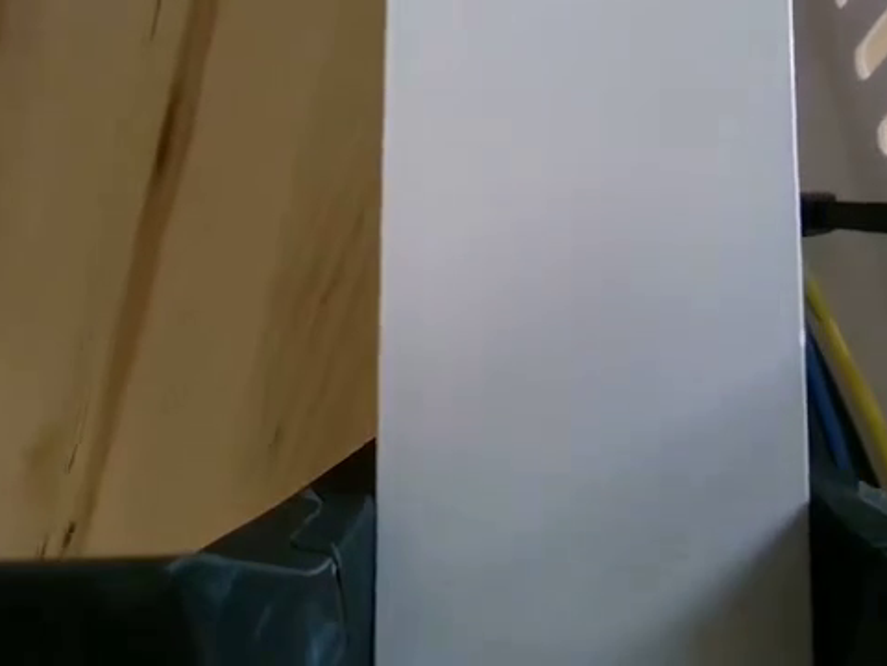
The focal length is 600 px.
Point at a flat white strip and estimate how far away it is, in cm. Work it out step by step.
Location: (588, 333)
Endpoints: (381, 333), (802, 333)
Apparent size = 802 - 381 = 421 px
True size ≈ 5.4 cm
Distance = focal length * true size / apparent size = 600 * 5.4 / 421 = 7.7 cm
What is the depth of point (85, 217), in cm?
16.6
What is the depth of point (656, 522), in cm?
7.6
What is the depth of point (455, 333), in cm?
7.8
